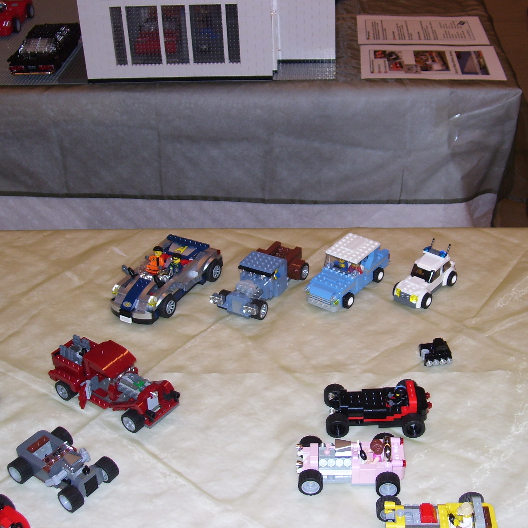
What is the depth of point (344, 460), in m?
0.894
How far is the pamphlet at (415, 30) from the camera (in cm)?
215.0
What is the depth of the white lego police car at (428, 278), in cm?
118.7
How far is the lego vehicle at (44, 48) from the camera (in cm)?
199.3
